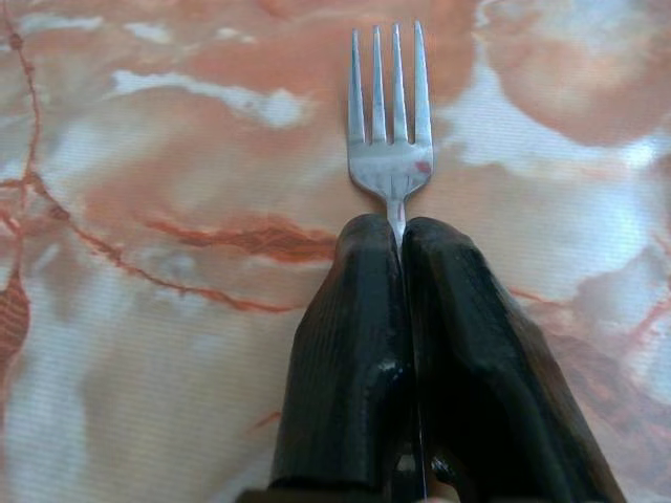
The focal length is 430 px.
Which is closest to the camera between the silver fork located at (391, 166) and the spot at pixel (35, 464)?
The spot at pixel (35, 464).

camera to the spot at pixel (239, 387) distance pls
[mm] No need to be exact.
Roughly 94 mm.

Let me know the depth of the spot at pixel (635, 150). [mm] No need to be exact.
Roughly 115 mm.

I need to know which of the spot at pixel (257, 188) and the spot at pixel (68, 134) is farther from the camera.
The spot at pixel (68, 134).

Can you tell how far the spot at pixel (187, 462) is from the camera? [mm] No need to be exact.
Roughly 88 mm.

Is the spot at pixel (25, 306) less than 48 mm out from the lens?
No.

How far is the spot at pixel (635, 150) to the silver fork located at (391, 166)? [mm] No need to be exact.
Roughly 66 mm.

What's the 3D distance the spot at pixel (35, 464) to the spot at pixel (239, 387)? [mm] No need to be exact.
Roughly 43 mm.

